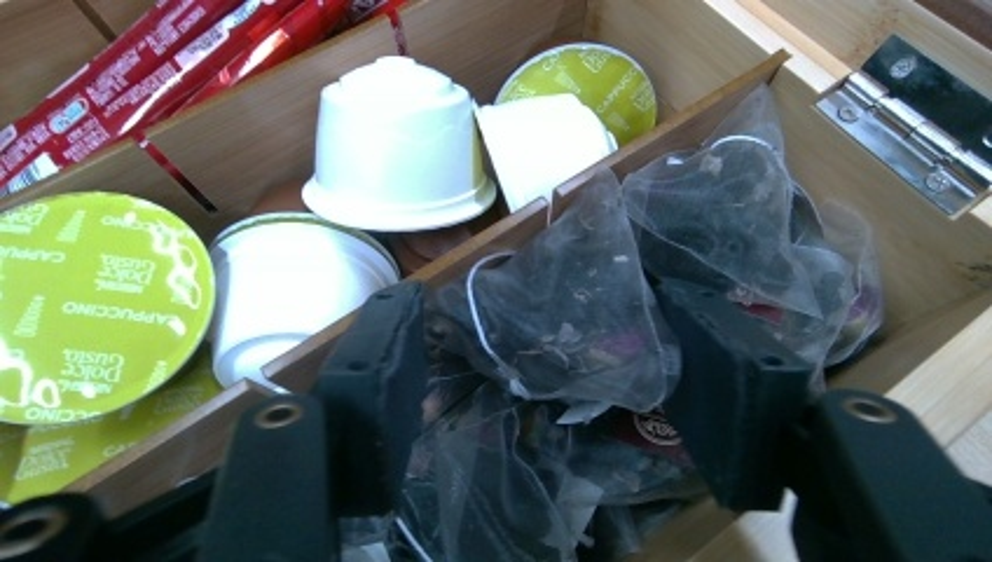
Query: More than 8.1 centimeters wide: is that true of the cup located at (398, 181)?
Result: no
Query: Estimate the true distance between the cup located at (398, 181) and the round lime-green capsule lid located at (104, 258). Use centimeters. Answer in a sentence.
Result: The real-world distance between the cup located at (398, 181) and the round lime-green capsule lid located at (104, 258) is approximately 6.7 centimeters.
